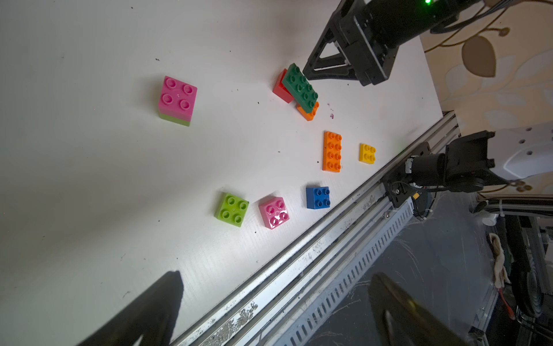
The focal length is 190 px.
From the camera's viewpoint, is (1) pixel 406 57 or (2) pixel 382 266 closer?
(2) pixel 382 266

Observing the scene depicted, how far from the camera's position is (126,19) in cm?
21.4

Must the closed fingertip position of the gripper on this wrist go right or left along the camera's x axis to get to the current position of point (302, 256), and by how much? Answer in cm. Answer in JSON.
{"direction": "right", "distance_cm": 4.3}

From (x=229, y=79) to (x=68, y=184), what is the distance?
20.3 centimetres

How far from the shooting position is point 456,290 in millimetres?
496

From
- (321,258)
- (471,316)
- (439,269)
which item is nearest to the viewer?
(321,258)

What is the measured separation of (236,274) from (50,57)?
28.8 cm

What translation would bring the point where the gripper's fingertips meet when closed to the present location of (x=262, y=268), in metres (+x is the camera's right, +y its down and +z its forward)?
(-0.017, 0.074, 0.172)

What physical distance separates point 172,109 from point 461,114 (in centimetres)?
77.0

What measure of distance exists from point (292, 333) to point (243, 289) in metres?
0.102

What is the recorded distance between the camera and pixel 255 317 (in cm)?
25.5

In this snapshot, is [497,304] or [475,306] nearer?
[475,306]

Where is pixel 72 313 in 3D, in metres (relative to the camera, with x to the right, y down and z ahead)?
(-0.189, 0.123, 0.179)

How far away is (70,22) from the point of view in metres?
0.192

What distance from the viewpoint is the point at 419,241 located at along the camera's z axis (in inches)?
17.20

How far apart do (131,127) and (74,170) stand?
2.47 inches

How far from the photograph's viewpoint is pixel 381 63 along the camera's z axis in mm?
181

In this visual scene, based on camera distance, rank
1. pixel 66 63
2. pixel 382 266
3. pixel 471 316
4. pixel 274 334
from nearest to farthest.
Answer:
pixel 66 63, pixel 274 334, pixel 382 266, pixel 471 316

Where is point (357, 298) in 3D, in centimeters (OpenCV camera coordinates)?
(14.5, 20.6, 33.6)

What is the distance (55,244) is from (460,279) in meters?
0.798

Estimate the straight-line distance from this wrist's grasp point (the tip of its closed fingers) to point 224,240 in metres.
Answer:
0.167

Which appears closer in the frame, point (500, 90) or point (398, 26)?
point (398, 26)

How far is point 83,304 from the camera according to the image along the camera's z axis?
0.598 ft

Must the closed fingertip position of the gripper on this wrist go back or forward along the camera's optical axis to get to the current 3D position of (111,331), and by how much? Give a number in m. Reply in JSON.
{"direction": "back", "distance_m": 0.036}

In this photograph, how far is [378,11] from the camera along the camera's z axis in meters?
0.169

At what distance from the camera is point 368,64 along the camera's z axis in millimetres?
182

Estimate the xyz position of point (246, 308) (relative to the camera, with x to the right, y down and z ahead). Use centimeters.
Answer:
(-3.6, 16.5, 25.0)
